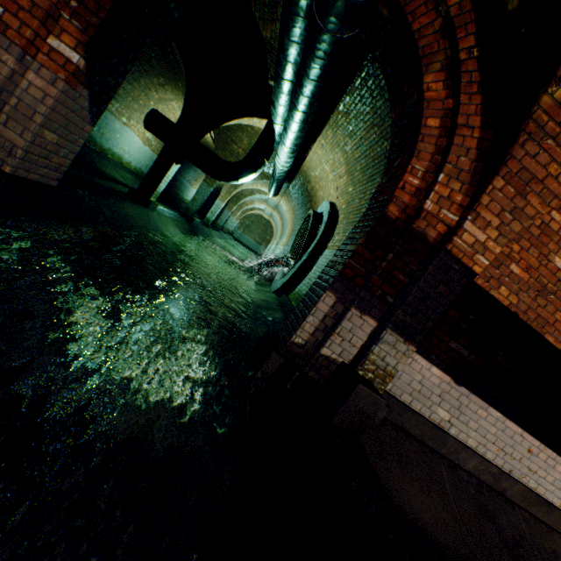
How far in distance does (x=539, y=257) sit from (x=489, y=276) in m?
0.63

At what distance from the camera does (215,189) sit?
1334 inches

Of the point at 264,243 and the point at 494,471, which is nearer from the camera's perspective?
the point at 494,471

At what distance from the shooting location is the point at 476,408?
3391mm

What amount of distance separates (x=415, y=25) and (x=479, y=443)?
4728 millimetres

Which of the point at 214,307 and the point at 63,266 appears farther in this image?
the point at 214,307

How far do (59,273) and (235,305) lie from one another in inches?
127

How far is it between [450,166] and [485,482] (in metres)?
3.73

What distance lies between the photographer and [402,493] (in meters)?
2.45

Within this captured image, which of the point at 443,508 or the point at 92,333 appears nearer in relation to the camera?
the point at 92,333

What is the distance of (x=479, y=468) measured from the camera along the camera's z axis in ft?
11.1

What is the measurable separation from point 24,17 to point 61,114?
0.71 meters

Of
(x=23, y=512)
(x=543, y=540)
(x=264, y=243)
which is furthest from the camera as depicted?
(x=264, y=243)

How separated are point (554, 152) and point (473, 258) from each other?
1137mm

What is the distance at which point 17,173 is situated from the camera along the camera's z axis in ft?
8.98

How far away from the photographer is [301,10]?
3.71 metres

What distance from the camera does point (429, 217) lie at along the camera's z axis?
9.58 ft

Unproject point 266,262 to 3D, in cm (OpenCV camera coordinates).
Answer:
(-106, -140, 2191)

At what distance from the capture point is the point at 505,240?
9.43 ft

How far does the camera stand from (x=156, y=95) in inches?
494

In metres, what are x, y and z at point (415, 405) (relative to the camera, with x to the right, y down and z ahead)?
(1.60, 1.47, 3.31)

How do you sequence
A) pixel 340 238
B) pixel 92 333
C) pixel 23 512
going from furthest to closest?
1. pixel 340 238
2. pixel 92 333
3. pixel 23 512

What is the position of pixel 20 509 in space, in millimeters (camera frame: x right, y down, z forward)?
(-1180, 1041, 1273)
